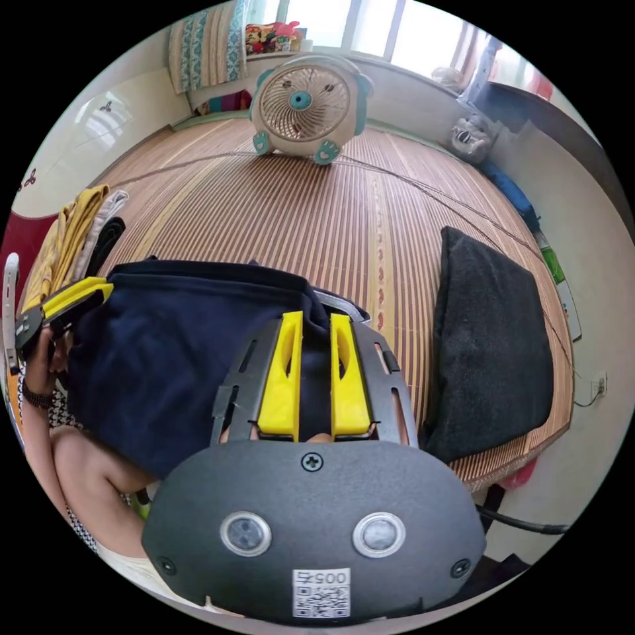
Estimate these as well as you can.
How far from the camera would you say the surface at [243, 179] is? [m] 0.340 m
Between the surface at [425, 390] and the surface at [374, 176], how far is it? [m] 0.511 m
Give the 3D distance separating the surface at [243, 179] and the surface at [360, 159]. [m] 0.357 m
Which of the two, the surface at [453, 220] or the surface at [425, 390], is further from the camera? the surface at [453, 220]
